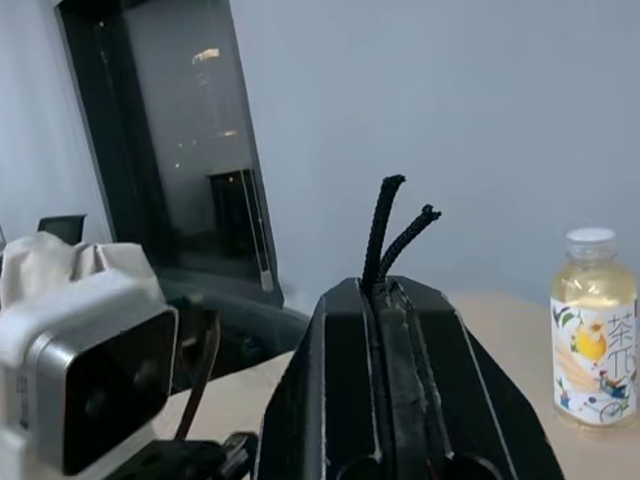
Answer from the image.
- the spot at column 31, row 454 depth (m): 0.15
- the spot at column 93, row 258 camera distance (m): 1.15
- real distance the spot at column 37, row 472 to the spot at column 93, row 258 (m): 1.09
- the spot at column 215, row 466 to the spot at column 388, row 389 dist (m): 0.13
- distance camera to the spot at column 37, row 472 (m): 0.15
- the spot at column 622, row 269 depth (m): 0.42
